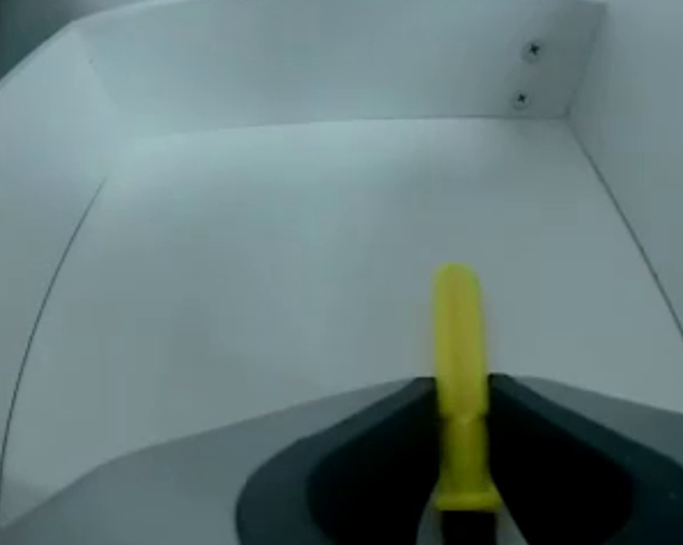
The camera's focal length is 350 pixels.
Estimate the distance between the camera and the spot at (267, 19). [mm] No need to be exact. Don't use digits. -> One hundred forty-one millimetres.
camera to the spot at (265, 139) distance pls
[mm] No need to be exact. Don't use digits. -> One hundred eighty-seven millimetres.
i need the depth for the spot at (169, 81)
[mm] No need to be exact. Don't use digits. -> One hundred seventy-one millimetres.
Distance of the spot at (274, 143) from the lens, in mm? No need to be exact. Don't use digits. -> One hundred eighty-four millimetres.
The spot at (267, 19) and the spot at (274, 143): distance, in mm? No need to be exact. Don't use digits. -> Sixty-three millimetres.
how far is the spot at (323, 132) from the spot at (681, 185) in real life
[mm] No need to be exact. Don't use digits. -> One hundred seventy-seven millimetres.
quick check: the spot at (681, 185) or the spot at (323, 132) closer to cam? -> The spot at (681, 185).
